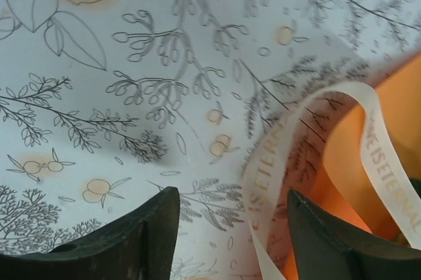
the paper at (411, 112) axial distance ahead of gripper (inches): 3.3
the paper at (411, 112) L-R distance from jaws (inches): 5.3 to the right
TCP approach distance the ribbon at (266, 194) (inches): 1.0
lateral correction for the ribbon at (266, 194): right
